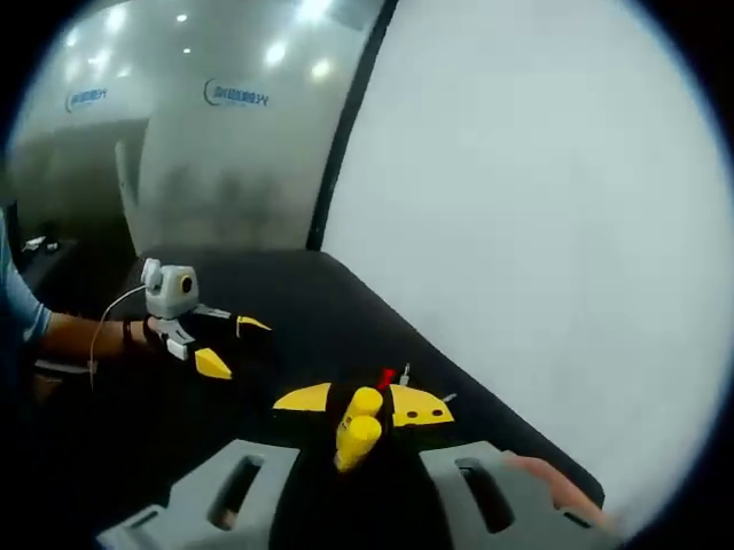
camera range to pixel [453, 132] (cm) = 49
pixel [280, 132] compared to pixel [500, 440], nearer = pixel [500, 440]
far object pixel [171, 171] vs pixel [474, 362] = pixel [171, 171]
